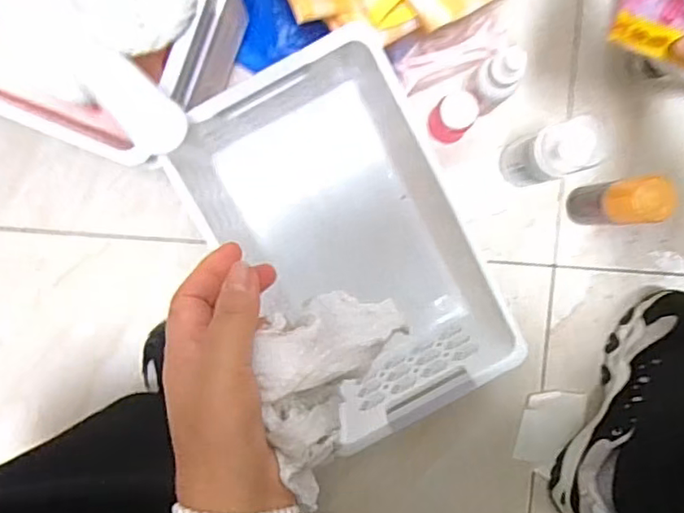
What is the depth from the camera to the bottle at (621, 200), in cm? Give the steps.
Edge pixels: (565, 205), (677, 198)
Actual size parallel to the image plane ≈ 10.4 cm
Size in pixels = √((677 − 565)² + (205 − 198)²) = 112 px
Focal length ≈ 590 px
Distance from the camera = focal length × actual size / size in pixels = 590 × 10.4 / 112 = 54.8 cm
